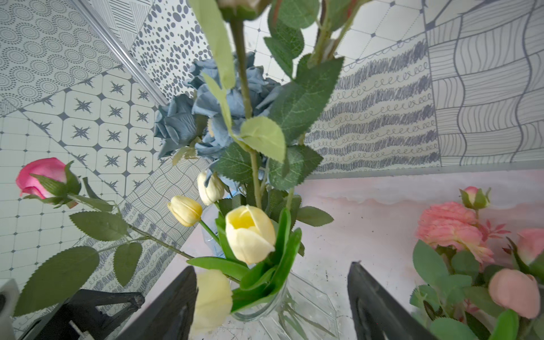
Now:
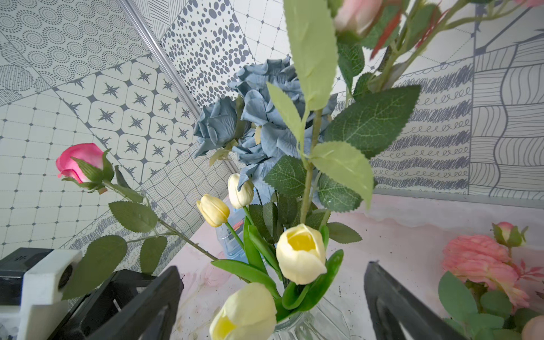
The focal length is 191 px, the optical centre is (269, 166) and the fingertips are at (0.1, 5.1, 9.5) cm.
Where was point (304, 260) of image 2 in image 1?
[244, 238]
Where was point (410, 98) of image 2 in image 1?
[335, 70]
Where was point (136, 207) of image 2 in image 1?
[103, 216]
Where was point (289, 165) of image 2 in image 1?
[237, 151]
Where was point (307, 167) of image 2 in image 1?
[246, 148]
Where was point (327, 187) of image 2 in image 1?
[275, 168]
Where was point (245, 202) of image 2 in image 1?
[215, 197]
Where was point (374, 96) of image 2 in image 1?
[306, 73]
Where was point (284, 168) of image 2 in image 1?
[232, 155]
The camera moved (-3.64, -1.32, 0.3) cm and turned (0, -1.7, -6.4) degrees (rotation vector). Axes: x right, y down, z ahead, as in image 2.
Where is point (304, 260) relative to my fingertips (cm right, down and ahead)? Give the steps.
Match in image 1: (244, 238)
Lens distortion: small
With the camera's turn undone = (244, 238) rotated by (0, 1.7, 6.4) degrees = (242, 235)
Disparity in x = 242 − 304 = -62 px
Pixels from centre = 242 − 269 = -27 px
Depth = (focal length × move right − pixels from centre × move ahead) ÷ disparity = (191 × (-3.64) − (-27) × 0.3) ÷ (-62) = (-695.24 − (-8.1)) ÷ (-62) = -687.14 ÷ (-62) = 11.1 cm
Right of the camera ≈ 2.1 cm
Down from the camera ≈ 5.1 cm
From the fingertips = (right, down, depth) − fingertips = (2.1, 5.1, 11.1) − (0.1, 5.1, 9.5) = (2.0, 0.0, 1.6) cm
If I closed now, would that point be between the fingertips? maybe
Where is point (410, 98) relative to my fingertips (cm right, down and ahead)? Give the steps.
Match in image 1: (335, 70)
Lens distortion: small
With the camera's turn undone = (335, 70) rotated by (0, 1.7, 6.4) degrees = (352, 77)
Disparity in x = 352 − 410 = -58 px
Pixels from centre = 352 − 269 = 83 px
Depth = (focal length × move right − pixels from centre × move ahead) ÷ disparity = (191 × (-3.64) − 83 × 0.3) ÷ (-58) = (-695.24 − 24.9) ÷ (-58) = -720.14 ÷ (-58) = 12.4 cm
Right of the camera ≈ 9.2 cm
Down from the camera ≈ -4.1 cm
From the fingertips = (right, down, depth) − fingertips = (9.2, -4.1, 12.4) − (0.1, 5.1, 9.5) = (9.1, -9.2, 2.9) cm
If I closed now, would that point be between the fingertips? no
